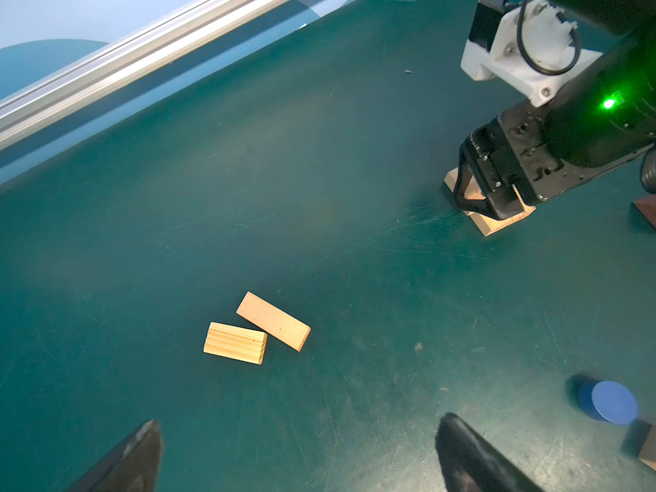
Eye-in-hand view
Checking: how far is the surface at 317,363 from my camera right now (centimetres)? The camera is 26.5 cm from the surface at 317,363.
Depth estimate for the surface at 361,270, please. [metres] Close to 0.301 m.
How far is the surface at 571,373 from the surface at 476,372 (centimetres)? Close to 7.8 cm.
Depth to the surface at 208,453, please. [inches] 9.3 in, roughly.
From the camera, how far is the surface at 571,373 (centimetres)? It's roughly 26.0 cm from the lens.
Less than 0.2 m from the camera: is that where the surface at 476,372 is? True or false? false
